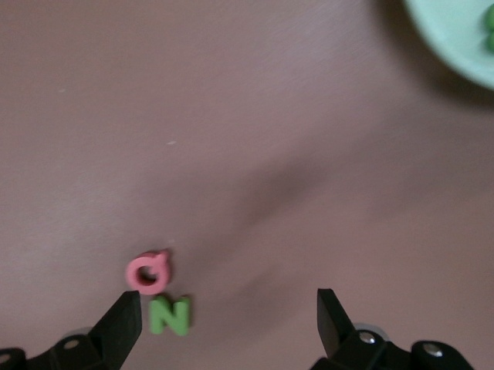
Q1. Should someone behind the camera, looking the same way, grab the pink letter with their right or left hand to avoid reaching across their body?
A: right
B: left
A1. B: left

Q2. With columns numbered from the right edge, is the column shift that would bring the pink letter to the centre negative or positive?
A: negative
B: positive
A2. A: negative

